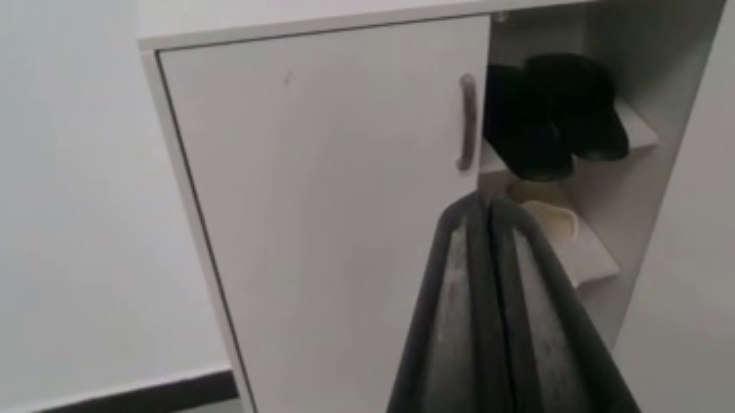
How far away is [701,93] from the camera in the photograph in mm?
545

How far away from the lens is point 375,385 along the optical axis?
2.204 feet

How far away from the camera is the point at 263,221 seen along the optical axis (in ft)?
1.66

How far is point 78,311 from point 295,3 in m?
0.58

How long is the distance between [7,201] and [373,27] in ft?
1.64

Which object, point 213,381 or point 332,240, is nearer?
point 332,240

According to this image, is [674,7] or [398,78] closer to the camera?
[398,78]

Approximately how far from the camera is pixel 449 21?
0.44 meters

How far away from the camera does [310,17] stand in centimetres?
41.5

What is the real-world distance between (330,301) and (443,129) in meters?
0.18

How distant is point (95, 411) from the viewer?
0.96 metres

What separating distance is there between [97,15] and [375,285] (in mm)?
350

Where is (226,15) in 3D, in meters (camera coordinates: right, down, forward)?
(-0.083, -0.113, 0.419)

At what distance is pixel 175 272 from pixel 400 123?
469mm

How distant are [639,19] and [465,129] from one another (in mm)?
270

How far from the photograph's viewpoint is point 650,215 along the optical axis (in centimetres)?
67.1

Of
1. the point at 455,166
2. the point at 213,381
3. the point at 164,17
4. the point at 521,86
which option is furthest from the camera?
the point at 213,381

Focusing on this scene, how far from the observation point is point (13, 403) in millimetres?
927

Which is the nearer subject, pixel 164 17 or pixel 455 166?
pixel 164 17

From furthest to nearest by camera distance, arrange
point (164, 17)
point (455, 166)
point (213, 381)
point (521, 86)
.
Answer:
point (213, 381) > point (521, 86) > point (455, 166) > point (164, 17)

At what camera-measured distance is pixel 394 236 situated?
54.9cm

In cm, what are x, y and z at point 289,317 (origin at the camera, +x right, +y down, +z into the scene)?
(-6.4, 9.5, 57.8)

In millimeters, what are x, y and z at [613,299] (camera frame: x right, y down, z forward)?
(293, 111, 777)
